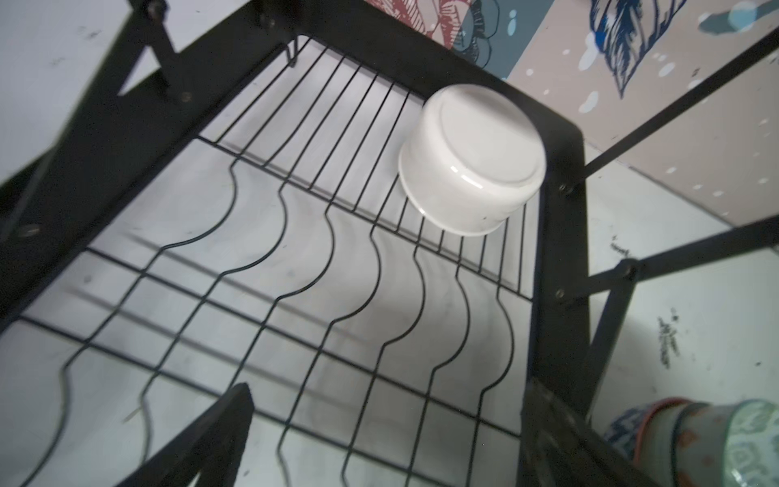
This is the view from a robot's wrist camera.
**I'm wondering whether the plain white bowl at [472, 163] is less wide than 1.8 inches. Yes or no?**
No

**Can you measure the dish rack at [231, 272] to the plain white bowl at [472, 163]? Reply in plain English.**
That's roughly 6.7 inches.

**Give me the range from the camera to the dish rack. Reply in plain English.**
That's 7.0 inches.

